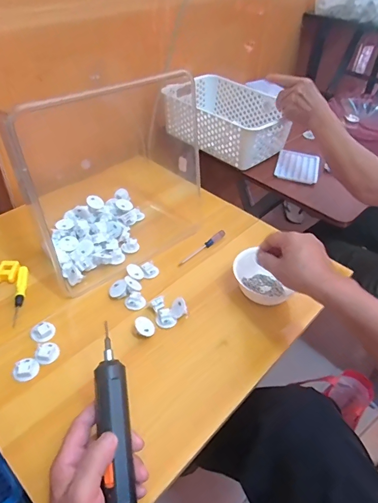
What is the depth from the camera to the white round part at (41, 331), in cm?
55.3
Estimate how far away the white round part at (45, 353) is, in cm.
52.8
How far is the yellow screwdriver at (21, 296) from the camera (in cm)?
60.1
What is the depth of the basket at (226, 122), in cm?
94.5
